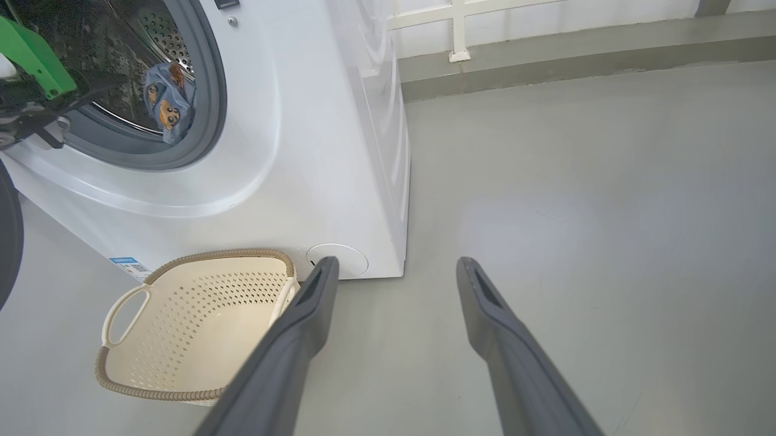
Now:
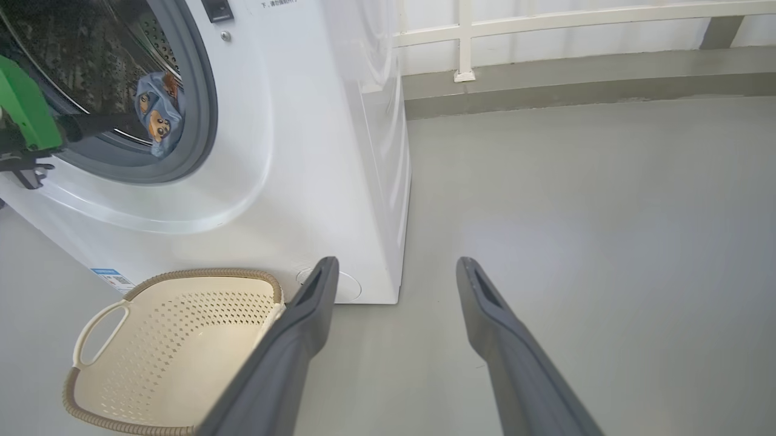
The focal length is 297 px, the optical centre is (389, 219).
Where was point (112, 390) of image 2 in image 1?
[139, 367]
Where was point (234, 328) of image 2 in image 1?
[250, 308]
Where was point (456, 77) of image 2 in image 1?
[451, 57]
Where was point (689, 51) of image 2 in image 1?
[684, 20]
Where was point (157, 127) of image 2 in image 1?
[168, 116]
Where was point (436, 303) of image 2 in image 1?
[440, 274]
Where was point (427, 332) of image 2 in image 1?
[433, 300]
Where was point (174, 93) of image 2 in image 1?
[180, 83]
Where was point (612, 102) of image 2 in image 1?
[608, 75]
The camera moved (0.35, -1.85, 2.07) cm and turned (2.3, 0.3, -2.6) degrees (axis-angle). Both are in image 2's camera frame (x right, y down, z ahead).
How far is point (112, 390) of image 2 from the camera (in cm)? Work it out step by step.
In image 1: (139, 367)
Lens distortion: too large to triangulate
Depth by eye ≈ 38.0 cm
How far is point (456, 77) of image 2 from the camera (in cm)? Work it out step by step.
In image 1: (451, 57)
Lens distortion: small
With the camera's turn undone = (451, 57) rotated by (-2.3, -0.3, 2.6) degrees = (455, 75)
Parallax in y = 75 − 77 = -2 px, too small to triangulate
Depth by eye ≈ 90.7 cm
